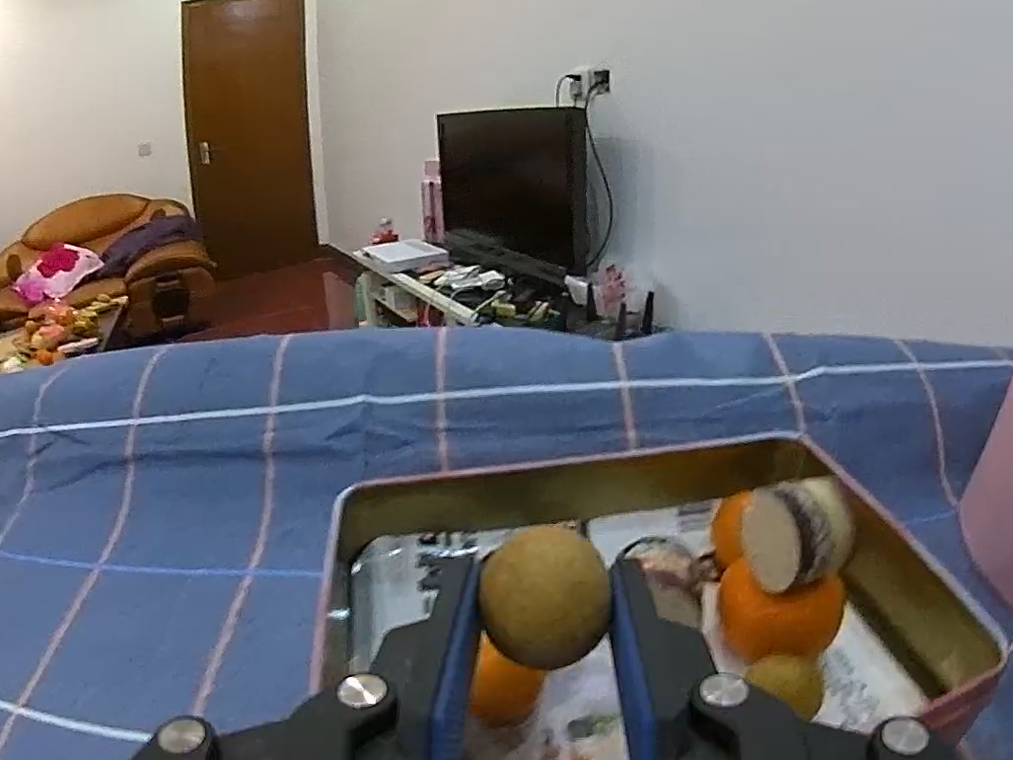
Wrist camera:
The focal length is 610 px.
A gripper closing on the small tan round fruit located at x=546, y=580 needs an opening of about 24 millimetres.
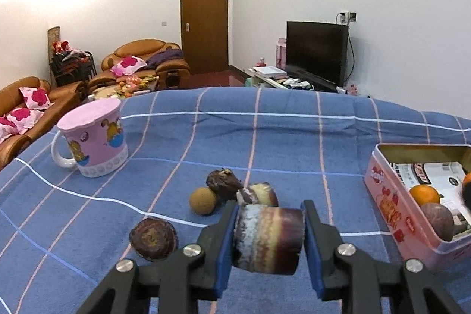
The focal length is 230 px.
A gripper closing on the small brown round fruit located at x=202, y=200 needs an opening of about 26 millimetres.
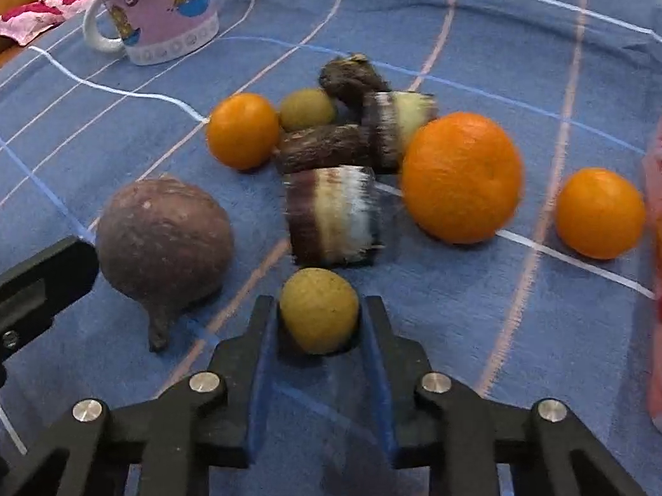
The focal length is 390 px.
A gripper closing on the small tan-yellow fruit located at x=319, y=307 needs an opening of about 26 millimetres.
